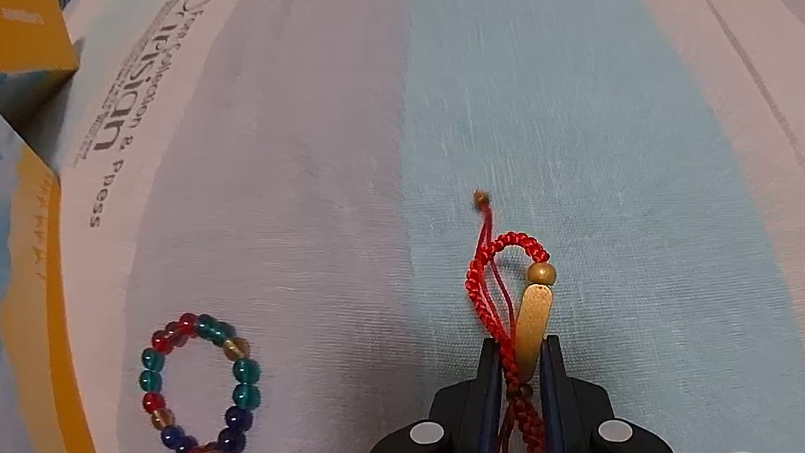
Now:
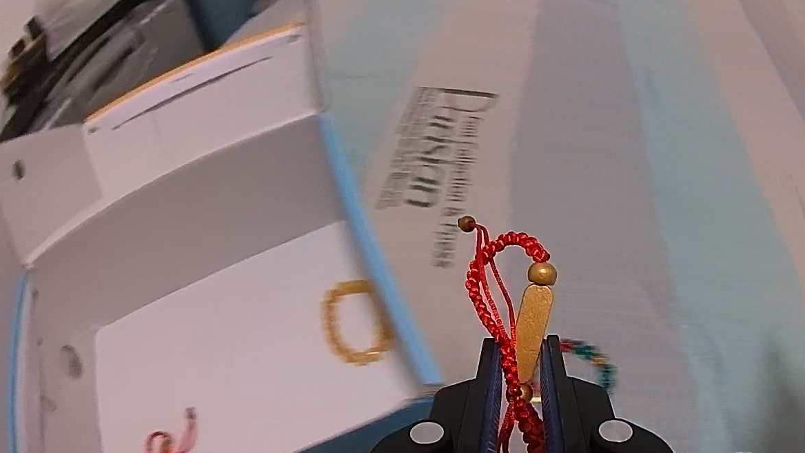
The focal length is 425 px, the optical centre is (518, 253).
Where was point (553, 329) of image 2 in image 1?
[183, 296]
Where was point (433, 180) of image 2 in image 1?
[127, 110]
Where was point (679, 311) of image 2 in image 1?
[410, 220]
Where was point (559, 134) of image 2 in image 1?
out of view
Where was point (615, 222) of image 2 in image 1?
[322, 81]
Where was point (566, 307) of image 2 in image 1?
[205, 251]
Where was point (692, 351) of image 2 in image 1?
[433, 309]
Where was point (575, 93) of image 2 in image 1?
out of view
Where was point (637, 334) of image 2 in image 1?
[312, 285]
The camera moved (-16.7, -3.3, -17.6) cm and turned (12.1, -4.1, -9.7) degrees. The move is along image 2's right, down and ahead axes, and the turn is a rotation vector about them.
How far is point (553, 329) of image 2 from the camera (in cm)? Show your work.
Same point in image 1: (183, 296)
Lens distortion: too large to triangulate
Estimated depth ≈ 32.4 cm
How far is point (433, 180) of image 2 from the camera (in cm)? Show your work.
Same point in image 1: (127, 110)
Lens distortion: too large to triangulate
Estimated depth ≈ 41.0 cm
